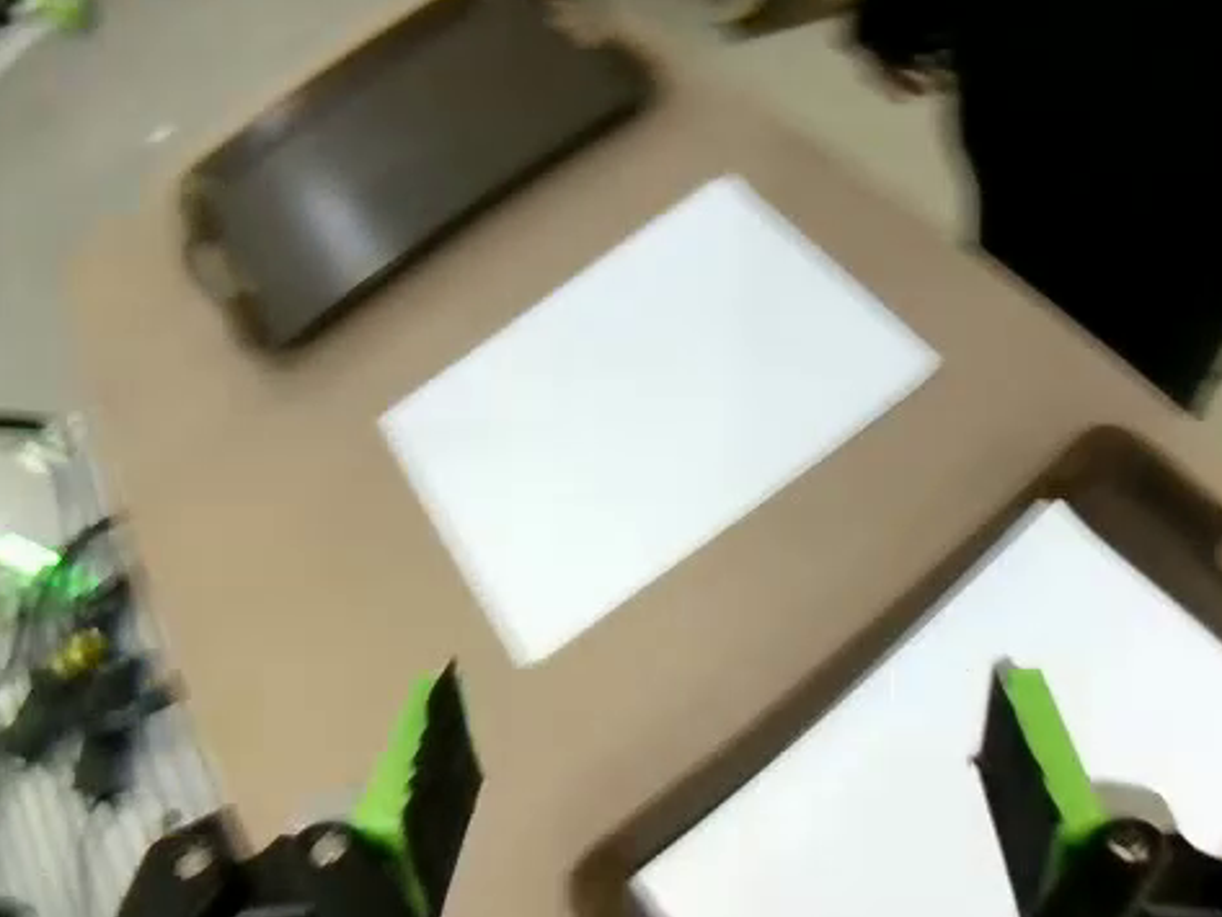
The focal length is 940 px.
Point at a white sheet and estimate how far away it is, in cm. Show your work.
Pixel: (714, 355)
Edges: (450, 547), (838, 267)
Size in pixels = sqrt((838 - 450)^2 + (547 - 267)^2) = 478 px
Physical size: about 30.2 cm
Depth = focal length * physical size / size in pixels = 940 * 30.2 / 478 = 59.4 cm
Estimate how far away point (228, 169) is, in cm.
77.0
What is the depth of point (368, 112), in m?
0.778
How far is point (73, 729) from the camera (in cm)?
63.9
